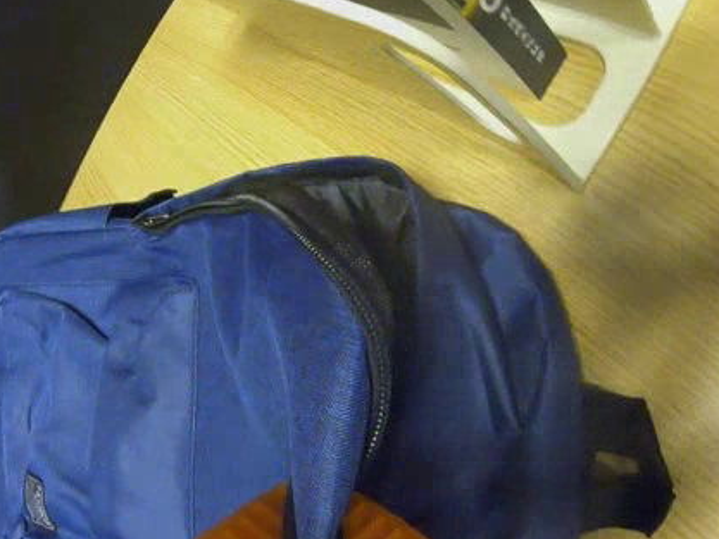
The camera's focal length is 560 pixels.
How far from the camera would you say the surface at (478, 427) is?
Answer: Approximately 16.8cm.
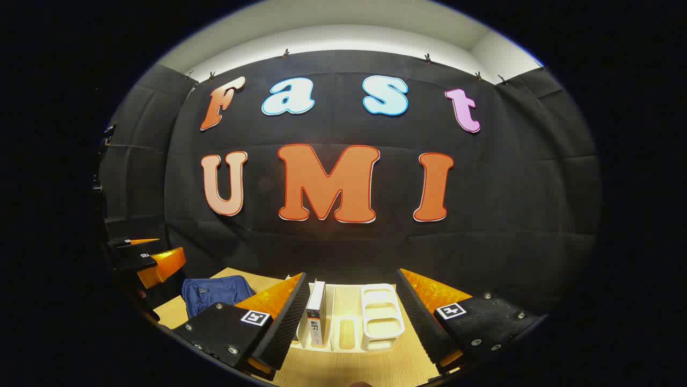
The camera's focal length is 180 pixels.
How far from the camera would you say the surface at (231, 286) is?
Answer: Approximately 46.8cm.
